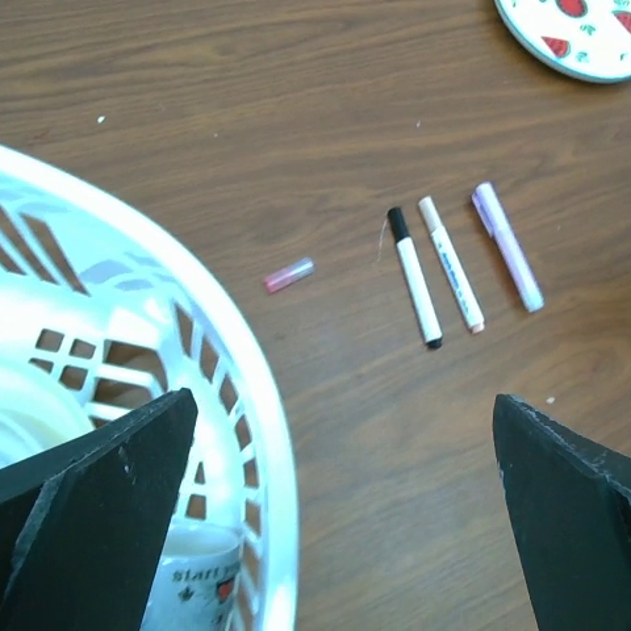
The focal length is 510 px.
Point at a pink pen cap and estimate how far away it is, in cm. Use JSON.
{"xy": [299, 270], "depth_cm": 39.5}
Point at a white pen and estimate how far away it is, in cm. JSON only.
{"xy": [464, 299], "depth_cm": 41.9}
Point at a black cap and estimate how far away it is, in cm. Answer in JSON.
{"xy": [395, 216], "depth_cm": 42.9}
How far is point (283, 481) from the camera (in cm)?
20.6
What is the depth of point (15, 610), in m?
0.07
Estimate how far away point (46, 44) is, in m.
0.41
